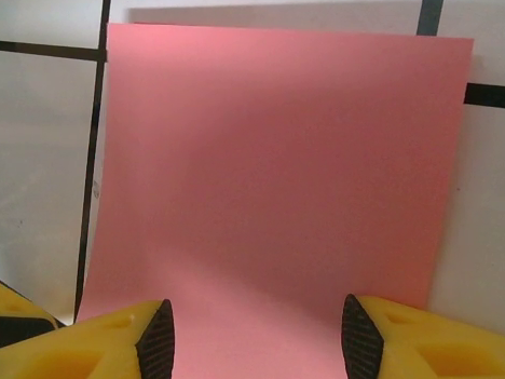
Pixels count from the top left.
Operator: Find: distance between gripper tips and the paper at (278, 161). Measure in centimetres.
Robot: Roughly 3.6 centimetres.
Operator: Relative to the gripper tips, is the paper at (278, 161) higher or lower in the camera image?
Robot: Higher.
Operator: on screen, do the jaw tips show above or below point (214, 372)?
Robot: Above.
